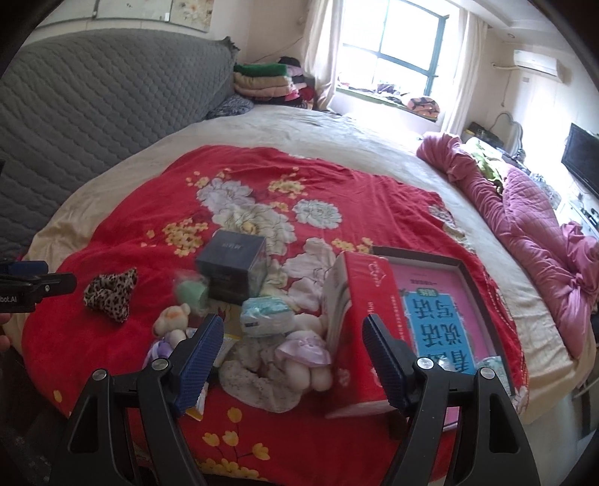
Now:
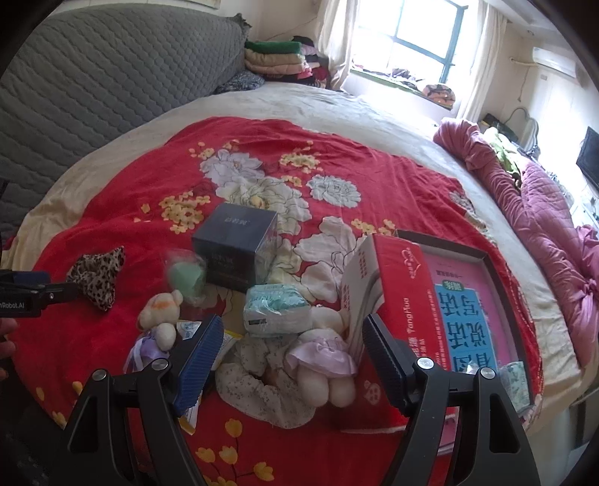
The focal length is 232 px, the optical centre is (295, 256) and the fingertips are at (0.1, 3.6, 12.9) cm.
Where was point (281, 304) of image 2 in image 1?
[269, 311]
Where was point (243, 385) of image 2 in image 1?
[241, 377]
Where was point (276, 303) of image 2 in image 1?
[265, 310]
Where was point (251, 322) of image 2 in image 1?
[246, 324]
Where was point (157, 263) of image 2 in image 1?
[165, 282]
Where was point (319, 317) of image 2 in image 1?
[301, 321]
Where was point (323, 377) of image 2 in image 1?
[305, 366]
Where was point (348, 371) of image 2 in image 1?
[325, 361]
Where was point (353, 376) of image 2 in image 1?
[330, 366]
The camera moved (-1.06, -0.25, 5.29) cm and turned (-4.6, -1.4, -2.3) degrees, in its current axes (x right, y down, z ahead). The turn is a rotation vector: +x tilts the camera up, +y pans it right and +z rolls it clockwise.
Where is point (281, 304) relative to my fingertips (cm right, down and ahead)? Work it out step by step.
In image 1: (269, 311)
Lens distortion: small
Without the rotation = (269, 311) rotated by (4.6, 1.4, 2.3) degrees = (273, 291)
Parallax in y = 291 - 304 = -13 px
Pixels from centre = 291 - 256 = 35 px
Depth = (focal length * move down - pixels from centre * move ahead) / parallax = (232 * (-0.25) - 35 * 5.29) / (-13) = (-58 - 185.15) / (-13) = -243.15 / (-13) = 18.7 cm
Right of the camera = (x - centre x) * depth / focal length = (281 - 295) * 18.7 / 232 = -1.1 cm
Down from the camera = (y - centre y) * depth / focal length = (304 - 256) * 18.7 / 232 = 3.9 cm
Offset = (right, down, depth) - fingertips = (-1.1, 3.9, 18.7) - (0.1, 3.6, 12.9) = (-1.2, 0.3, 5.8) cm
Between the fingers? no
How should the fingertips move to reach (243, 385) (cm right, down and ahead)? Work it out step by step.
In image 1: (241, 377)
Lens distortion: noticeable, but triangulation still works here
Without the rotation = (241, 377) rotated by (4.6, 1.4, 2.3) degrees = (245, 352)
Parallax in y = 352 - 385 = -33 px
Pixels from centre = 352 - 256 = 96 px
Depth = (focal length * move down - pixels from centre * move ahead) / parallax = (232 * (-0.25) - 96 * 5.29) / (-33) = (-58 - 507.84) / (-33) = -565.84 / (-33) = 17.1 cm
Right of the camera ≈ -4.4 cm
Down from the camera ≈ 10.9 cm
Offset = (right, down, depth) - fingertips = (-4.4, 10.9, 17.1) - (0.1, 3.6, 12.9) = (-4.5, 7.3, 4.2) cm
Between the fingers? no
